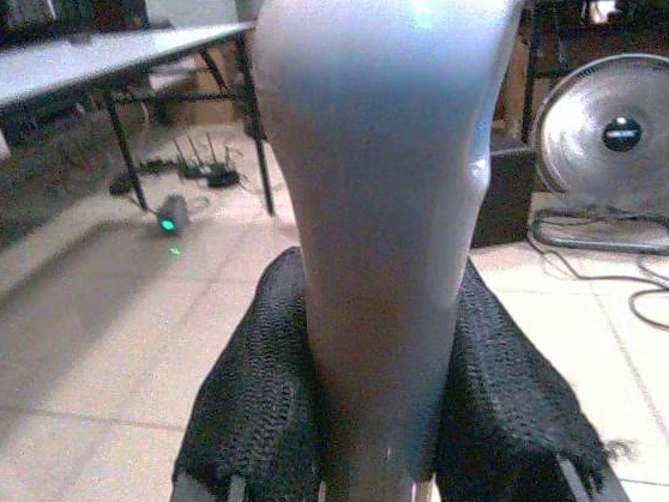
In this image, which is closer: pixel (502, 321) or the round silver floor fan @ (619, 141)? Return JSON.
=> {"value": "pixel (502, 321)"}
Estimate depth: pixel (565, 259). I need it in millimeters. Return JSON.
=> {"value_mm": 1272}
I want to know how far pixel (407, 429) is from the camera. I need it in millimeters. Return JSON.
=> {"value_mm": 65}
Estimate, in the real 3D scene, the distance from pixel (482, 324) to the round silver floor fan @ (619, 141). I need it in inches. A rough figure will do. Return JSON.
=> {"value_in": 55}
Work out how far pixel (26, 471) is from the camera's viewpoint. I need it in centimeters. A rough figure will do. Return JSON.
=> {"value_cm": 86}
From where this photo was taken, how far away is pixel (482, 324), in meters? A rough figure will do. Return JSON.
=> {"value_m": 0.07}
